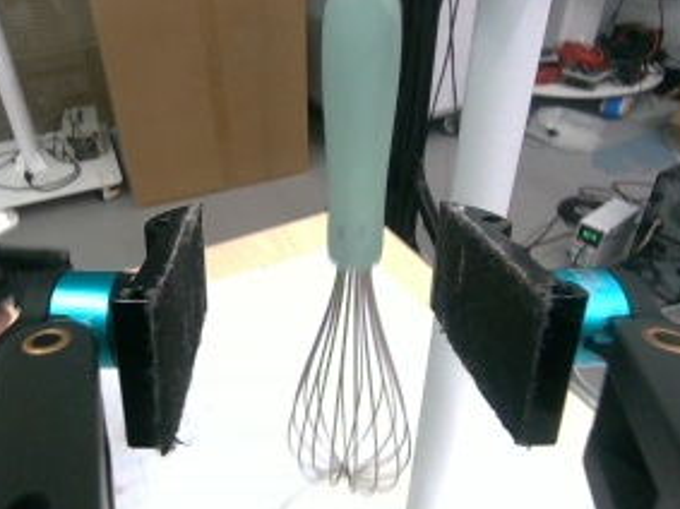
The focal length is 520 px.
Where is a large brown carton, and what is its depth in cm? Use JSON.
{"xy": [198, 3], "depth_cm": 173.6}
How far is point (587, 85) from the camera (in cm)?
248.4
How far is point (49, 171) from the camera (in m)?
2.154
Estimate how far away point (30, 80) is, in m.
2.295
